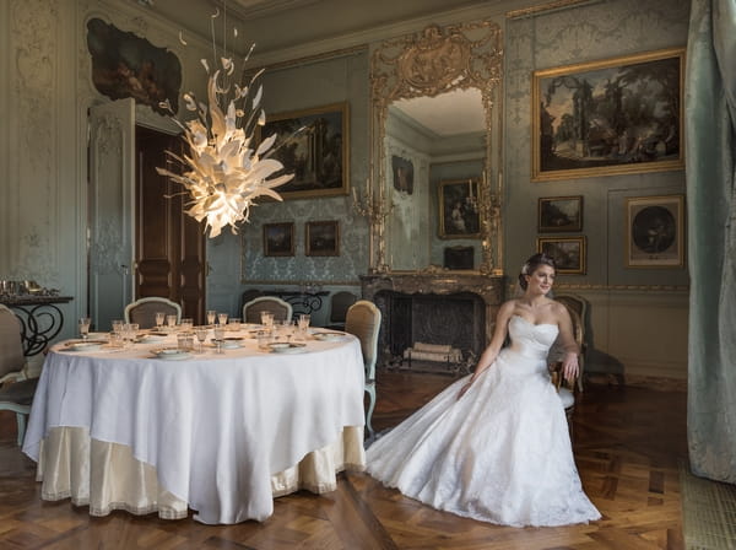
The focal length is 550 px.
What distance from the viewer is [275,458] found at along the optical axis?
271 cm

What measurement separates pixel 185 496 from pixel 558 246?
496cm

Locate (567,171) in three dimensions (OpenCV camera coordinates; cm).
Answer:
(225, -117, 619)

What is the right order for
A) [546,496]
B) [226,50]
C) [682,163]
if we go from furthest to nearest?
[226,50] → [682,163] → [546,496]

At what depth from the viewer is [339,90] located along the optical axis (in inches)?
299

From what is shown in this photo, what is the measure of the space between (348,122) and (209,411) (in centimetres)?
565

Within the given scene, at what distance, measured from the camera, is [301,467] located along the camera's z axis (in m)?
2.98

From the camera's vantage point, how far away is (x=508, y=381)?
10.2 ft

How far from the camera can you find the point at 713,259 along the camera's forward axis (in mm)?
3342

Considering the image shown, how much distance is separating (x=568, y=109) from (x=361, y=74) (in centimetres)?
279

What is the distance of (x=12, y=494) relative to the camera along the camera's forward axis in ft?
9.57

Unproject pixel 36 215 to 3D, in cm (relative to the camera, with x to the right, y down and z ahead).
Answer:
(-359, -64, 593)

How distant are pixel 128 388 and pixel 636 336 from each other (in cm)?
522

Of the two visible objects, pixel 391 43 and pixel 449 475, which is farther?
pixel 391 43

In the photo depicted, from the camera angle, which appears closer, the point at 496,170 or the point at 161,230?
the point at 496,170

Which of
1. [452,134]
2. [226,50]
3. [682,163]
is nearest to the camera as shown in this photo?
[682,163]

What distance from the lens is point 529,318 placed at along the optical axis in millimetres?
3316

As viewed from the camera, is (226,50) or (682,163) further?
(226,50)

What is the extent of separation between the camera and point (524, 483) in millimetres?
2686

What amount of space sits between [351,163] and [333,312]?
6.70ft

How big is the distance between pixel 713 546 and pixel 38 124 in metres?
6.78

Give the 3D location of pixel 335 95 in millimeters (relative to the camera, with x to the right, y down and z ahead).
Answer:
(-452, -2496, 7621)

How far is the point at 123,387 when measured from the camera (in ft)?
8.41
